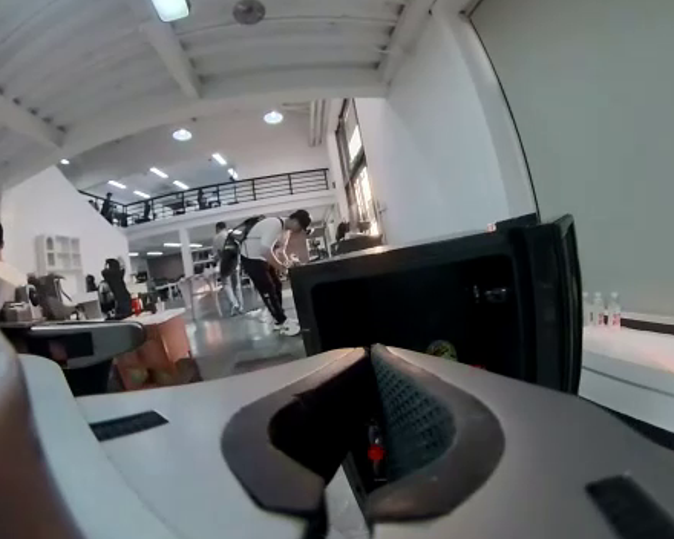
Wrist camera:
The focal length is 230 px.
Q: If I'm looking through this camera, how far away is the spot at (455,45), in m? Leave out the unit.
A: 1.028
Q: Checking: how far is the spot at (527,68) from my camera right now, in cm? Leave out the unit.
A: 79.0
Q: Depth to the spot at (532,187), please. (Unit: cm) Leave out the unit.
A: 110.1
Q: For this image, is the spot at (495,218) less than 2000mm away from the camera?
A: Yes.
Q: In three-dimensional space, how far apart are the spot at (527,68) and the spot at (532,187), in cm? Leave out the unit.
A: 77.1
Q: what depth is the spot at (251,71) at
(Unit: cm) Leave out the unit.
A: 189.1
